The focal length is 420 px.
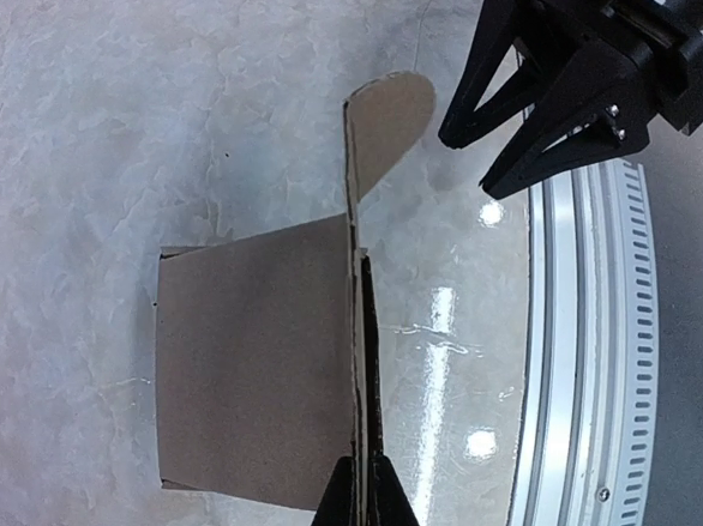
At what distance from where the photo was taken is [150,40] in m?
0.291

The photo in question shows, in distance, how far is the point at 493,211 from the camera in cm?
28.6

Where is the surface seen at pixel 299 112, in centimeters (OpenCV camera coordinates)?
(-3.7, -10.7, 28.7)

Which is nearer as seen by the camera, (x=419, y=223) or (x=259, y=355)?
(x=259, y=355)

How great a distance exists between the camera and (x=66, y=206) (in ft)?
0.806

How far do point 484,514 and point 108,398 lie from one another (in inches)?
9.61

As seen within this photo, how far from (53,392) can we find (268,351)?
18.2 cm

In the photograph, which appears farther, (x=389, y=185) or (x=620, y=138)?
(x=389, y=185)

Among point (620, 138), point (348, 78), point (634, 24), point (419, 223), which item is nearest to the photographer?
point (634, 24)

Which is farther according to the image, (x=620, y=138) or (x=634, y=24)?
(x=620, y=138)

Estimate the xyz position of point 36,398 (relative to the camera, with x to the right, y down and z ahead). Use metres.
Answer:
(-0.202, 0.087, 0.210)

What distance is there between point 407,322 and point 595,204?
0.615 feet

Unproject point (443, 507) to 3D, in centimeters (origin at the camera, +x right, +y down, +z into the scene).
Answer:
(5.6, 15.1, 22.7)

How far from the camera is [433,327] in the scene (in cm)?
25.7

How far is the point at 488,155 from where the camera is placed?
0.978 ft

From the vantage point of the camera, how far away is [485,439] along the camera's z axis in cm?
24.2

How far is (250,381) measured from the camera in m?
0.144

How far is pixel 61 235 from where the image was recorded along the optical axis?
0.240 meters

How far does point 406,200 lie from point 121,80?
0.783 feet

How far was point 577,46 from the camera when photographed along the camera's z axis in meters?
0.132

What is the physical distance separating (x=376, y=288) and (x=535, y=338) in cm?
11.4

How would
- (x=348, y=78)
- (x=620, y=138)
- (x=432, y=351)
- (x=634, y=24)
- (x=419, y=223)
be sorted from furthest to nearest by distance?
(x=348, y=78) → (x=419, y=223) → (x=432, y=351) → (x=620, y=138) → (x=634, y=24)

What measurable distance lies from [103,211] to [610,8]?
297 millimetres
